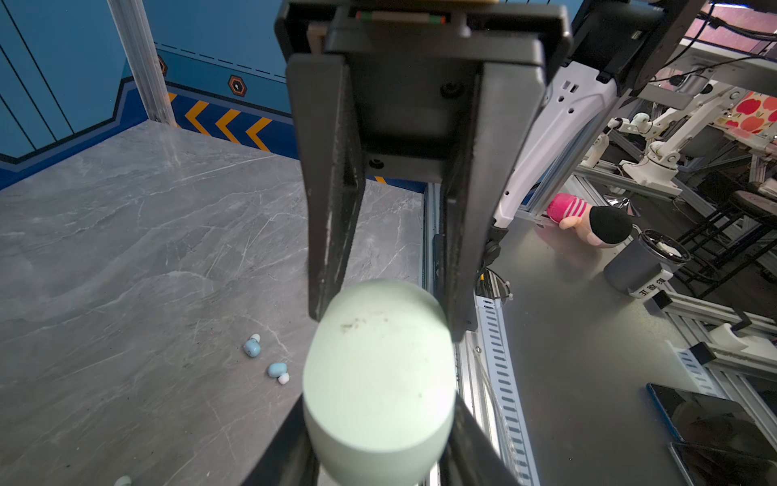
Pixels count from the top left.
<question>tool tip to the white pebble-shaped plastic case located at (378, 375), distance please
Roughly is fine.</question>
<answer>3cm</answer>
